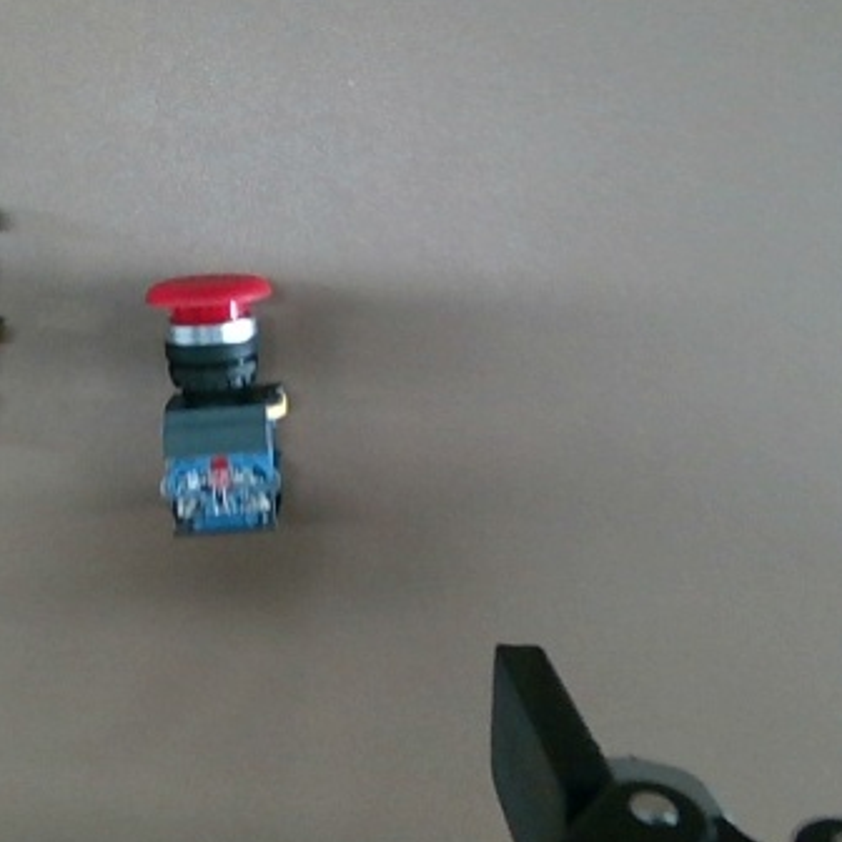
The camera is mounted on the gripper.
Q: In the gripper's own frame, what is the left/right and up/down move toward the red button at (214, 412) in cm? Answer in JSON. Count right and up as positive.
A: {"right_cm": -0.9, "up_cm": 1.5}
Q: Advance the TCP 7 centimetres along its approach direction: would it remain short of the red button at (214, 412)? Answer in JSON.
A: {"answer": true}
